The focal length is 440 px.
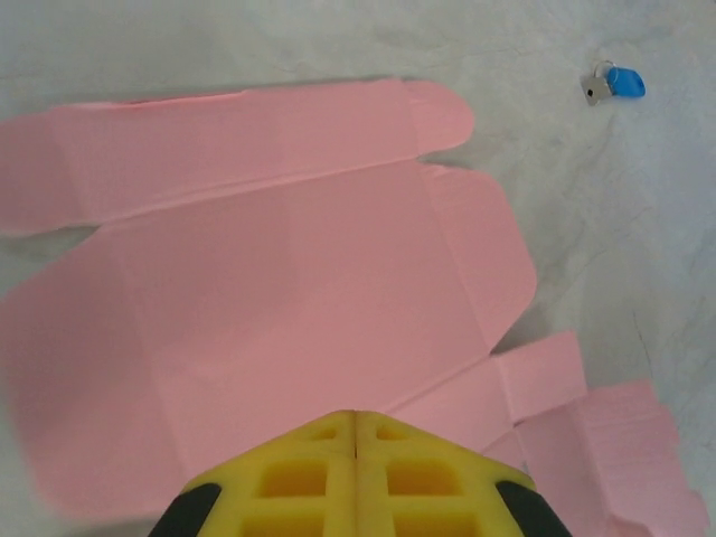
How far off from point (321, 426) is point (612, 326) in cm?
24.9

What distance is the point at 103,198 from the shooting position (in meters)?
0.150

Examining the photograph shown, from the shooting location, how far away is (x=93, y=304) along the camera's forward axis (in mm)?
144

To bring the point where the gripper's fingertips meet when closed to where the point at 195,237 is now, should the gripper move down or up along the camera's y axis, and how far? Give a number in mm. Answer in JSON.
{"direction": "up", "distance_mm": 47}

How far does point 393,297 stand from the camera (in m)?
0.198

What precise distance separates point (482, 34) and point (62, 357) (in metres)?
0.266

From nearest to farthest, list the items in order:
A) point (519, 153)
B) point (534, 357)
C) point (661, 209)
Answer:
point (534, 357), point (519, 153), point (661, 209)

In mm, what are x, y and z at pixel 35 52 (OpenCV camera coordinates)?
(-107, -74, 148)

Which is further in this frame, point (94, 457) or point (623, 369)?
point (623, 369)

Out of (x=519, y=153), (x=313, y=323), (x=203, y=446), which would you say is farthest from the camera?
(x=519, y=153)

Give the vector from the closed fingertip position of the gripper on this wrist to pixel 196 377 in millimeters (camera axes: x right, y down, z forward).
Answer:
(-56, 3, 62)

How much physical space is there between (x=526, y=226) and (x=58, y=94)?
0.735ft

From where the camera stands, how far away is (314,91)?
197 mm

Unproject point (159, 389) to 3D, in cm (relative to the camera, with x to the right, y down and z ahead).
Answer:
(-6.5, 4.1, 14.8)

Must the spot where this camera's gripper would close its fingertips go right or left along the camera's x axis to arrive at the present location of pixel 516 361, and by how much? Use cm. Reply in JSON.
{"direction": "right", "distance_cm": 8.4}

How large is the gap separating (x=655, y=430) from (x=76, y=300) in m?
0.319

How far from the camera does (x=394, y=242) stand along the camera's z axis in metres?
0.203

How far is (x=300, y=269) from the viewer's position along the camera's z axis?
0.179 m

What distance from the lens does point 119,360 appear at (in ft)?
0.473

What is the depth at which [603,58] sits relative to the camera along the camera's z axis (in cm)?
31.4

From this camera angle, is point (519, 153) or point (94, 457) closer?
point (94, 457)

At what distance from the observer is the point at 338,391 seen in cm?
17.8

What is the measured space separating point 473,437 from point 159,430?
0.452 feet

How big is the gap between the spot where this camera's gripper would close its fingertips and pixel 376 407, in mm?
95

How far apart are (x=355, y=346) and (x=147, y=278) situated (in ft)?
0.278

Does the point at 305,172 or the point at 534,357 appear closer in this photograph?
the point at 305,172

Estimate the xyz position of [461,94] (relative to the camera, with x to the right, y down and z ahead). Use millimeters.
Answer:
(60, -96, 240)
